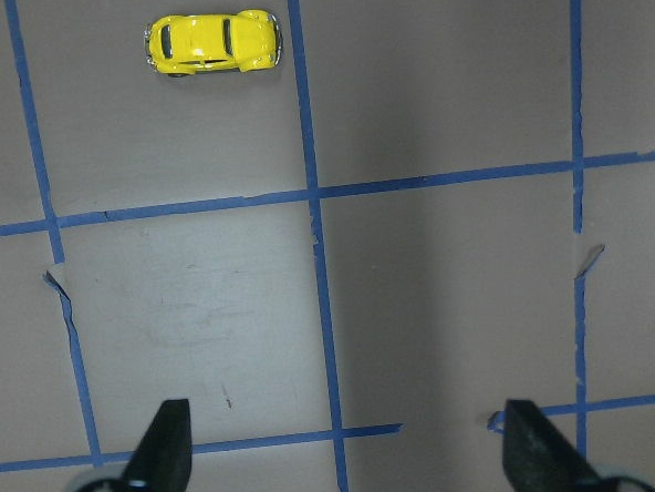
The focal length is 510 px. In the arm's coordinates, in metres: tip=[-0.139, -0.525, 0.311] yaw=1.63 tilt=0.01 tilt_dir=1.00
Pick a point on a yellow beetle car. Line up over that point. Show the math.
Yellow beetle car: at (186, 45)
Where the gripper would land: (316, 248)
Error right in the picture ≈ -0.103 m
Error up in the picture ≈ 0.175 m
Picture right, in the arm's axes = (cos(yaw), sin(yaw)) = (cos(1.63), sin(1.63)) = (-0.059, 0.998)
Picture up, in the arm's axes = (-sin(yaw), cos(yaw)) = (-0.998, -0.059)
Move = error right * picture right + error up * picture up = -0.103 * (-0.059, 0.998) + 0.175 * (-0.998, -0.059) = (-0.169, -0.113) m
Target = tip + move = (-0.139, -0.525) + (-0.169, -0.113) = (-0.308, -0.638) m
Distance to move = sqrt((-0.169)^2 + (-0.113)^2) = 0.203 m
Lined up before moving (within 0.02 m)? 0.203 >= 0.02, so no
